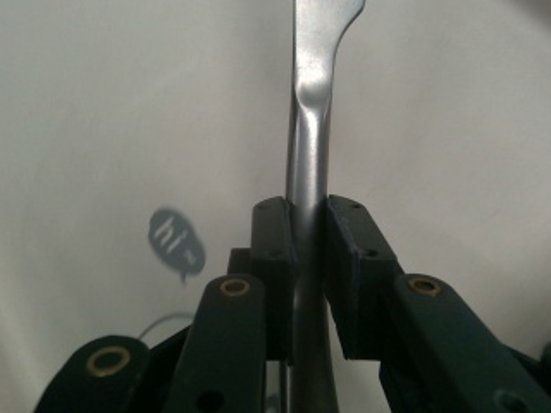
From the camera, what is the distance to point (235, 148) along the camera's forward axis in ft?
0.52

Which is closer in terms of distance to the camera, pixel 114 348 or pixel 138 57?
pixel 114 348

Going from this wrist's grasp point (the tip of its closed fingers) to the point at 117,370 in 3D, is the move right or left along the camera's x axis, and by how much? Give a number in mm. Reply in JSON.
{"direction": "left", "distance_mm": 31}

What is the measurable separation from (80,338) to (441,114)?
6.67 inches

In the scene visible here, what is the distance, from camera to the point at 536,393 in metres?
0.05

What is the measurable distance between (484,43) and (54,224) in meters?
0.20

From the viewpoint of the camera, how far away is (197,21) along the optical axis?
0.584 feet

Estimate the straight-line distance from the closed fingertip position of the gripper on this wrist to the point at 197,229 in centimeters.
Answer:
5.4

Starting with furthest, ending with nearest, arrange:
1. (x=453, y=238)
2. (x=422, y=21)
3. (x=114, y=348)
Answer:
(x=422, y=21)
(x=453, y=238)
(x=114, y=348)

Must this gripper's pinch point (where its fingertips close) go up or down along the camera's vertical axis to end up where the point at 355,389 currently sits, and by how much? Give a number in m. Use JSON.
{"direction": "down", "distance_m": 0.055}

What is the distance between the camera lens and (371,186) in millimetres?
147

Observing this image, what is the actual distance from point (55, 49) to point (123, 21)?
0.04 metres

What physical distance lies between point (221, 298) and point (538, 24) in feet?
0.58

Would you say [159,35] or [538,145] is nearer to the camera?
[538,145]

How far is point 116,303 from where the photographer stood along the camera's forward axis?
0.483 ft

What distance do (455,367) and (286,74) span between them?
141 millimetres

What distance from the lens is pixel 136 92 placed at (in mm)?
173

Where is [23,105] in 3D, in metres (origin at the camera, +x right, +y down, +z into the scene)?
(-0.126, -0.050, 0.184)

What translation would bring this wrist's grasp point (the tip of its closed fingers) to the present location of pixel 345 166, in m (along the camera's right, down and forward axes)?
(0.020, -0.023, 0.038)

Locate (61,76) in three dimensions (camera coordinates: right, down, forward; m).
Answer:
(-0.107, -0.065, 0.185)

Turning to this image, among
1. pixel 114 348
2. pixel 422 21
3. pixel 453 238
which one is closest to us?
pixel 114 348

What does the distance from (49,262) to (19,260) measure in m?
0.01

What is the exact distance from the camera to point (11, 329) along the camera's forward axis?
5.92 inches

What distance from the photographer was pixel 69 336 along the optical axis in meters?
0.15

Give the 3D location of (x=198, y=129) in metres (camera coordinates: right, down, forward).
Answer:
(-0.033, -0.033, 0.163)

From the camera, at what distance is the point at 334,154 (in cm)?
15.2

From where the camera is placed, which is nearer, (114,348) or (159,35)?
(114,348)
